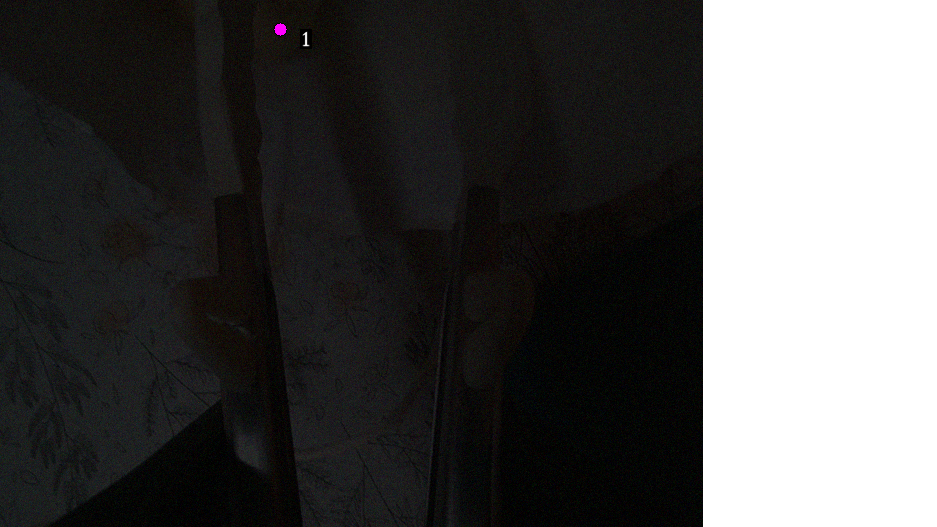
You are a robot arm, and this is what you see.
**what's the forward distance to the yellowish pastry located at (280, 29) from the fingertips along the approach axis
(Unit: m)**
Roughly 0.119 m

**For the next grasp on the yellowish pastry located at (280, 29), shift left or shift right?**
Left

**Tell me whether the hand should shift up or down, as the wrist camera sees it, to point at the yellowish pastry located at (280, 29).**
Up

